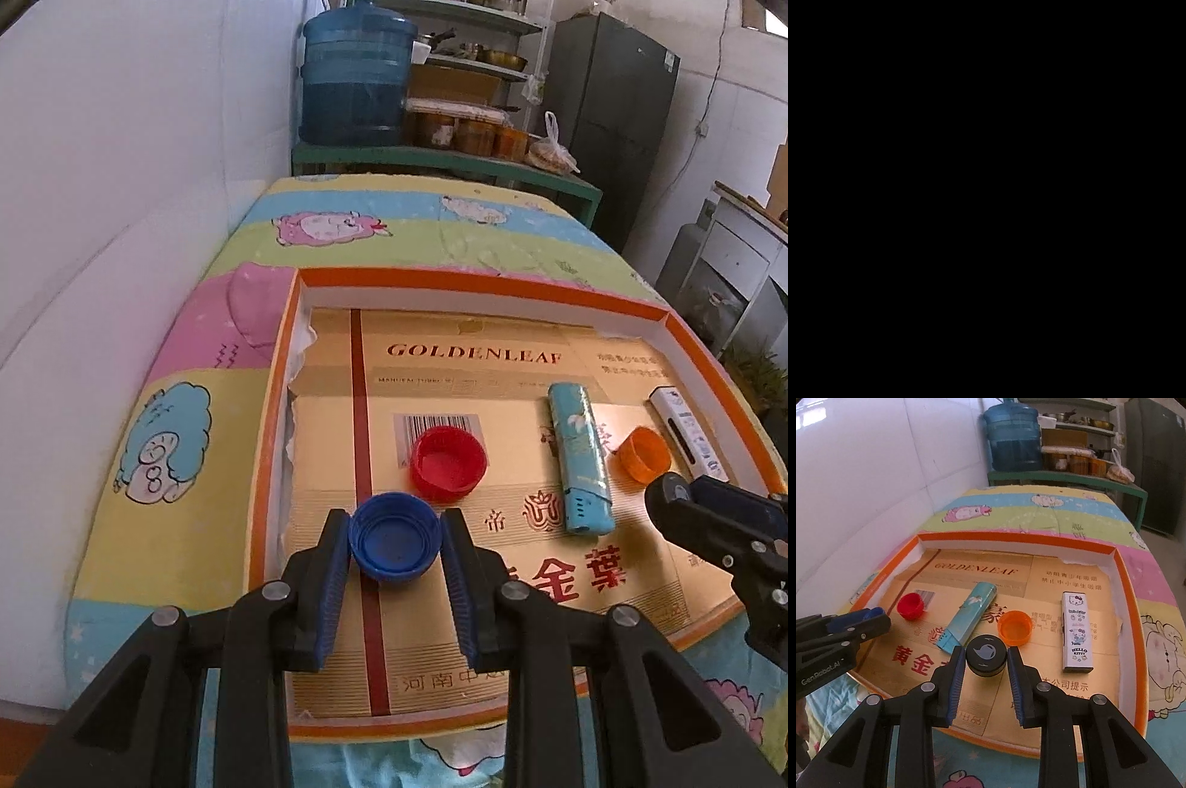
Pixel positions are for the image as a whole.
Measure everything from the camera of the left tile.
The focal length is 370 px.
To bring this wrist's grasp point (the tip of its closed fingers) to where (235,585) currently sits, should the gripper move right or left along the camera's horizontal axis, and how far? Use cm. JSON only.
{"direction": "left", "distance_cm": 6.1}

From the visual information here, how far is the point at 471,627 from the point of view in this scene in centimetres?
6.8

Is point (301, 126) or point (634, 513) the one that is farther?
point (301, 126)

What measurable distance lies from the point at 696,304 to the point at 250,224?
62.21 inches

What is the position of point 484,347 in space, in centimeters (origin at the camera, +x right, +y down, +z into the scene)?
(5.6, -2.9, 22.5)

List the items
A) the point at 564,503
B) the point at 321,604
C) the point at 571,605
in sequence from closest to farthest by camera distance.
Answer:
the point at 321,604 < the point at 571,605 < the point at 564,503

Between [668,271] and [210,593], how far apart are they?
6.476 ft

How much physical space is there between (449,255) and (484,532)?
0.858ft

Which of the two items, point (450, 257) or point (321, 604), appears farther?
point (450, 257)

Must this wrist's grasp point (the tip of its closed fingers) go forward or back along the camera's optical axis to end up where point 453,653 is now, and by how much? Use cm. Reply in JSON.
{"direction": "back", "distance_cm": 2.1}

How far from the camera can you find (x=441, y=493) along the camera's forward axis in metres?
0.140

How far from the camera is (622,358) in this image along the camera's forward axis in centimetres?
24.2

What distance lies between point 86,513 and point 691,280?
1.717 meters

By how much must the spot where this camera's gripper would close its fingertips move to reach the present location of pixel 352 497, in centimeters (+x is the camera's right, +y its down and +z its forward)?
(-1.7, -0.4, 1.6)

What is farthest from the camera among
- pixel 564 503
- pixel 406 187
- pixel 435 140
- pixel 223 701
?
pixel 435 140

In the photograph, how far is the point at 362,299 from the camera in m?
0.234

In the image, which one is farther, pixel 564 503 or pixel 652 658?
pixel 564 503

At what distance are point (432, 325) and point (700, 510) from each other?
0.605 ft

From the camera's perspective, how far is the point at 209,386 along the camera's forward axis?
0.186 meters

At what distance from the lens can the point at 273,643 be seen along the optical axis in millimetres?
61

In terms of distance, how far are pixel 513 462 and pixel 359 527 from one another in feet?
0.263

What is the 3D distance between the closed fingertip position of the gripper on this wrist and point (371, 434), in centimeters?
4.6

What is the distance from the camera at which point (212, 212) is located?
11.93 inches

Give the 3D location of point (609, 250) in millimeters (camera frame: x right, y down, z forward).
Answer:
(308, -214, 444)

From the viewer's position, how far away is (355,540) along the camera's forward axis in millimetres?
117

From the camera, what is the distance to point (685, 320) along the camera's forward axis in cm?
118.0

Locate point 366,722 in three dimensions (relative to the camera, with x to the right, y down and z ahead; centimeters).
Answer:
(-0.9, 10.4, 8.4)
